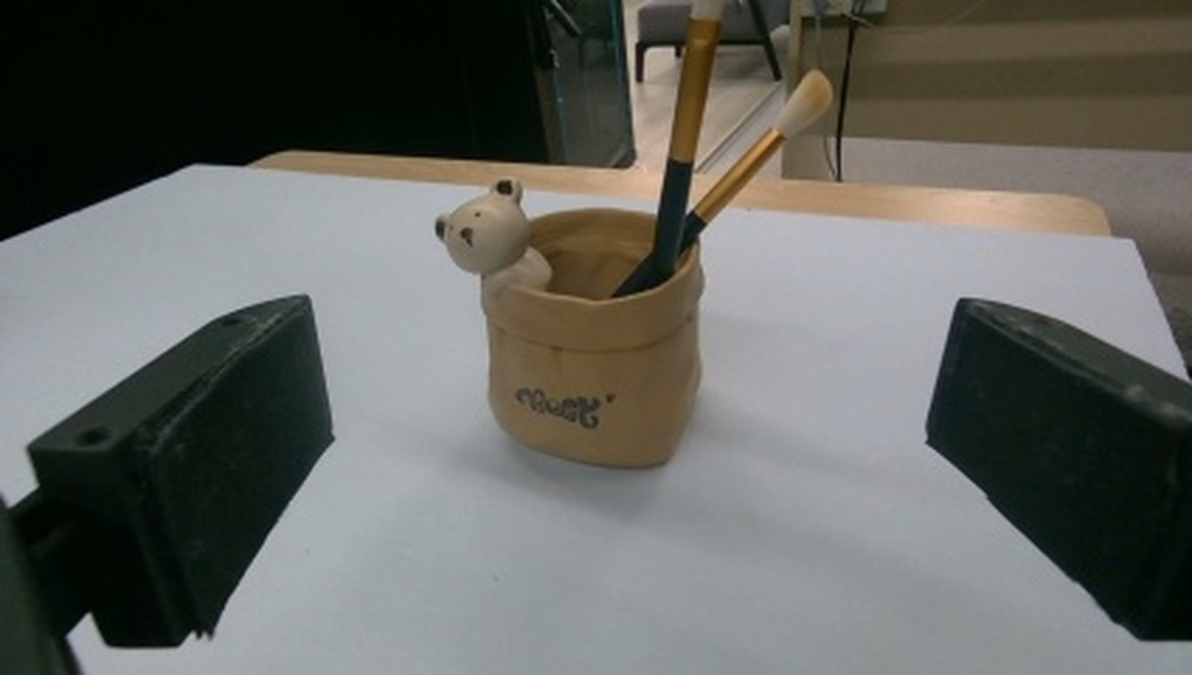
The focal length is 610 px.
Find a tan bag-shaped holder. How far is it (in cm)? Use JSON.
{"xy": [594, 358], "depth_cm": 20.0}
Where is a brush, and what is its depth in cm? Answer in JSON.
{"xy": [808, 102], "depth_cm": 18.5}
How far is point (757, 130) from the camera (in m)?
2.501
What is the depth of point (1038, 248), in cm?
31.7
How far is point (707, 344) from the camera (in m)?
0.289
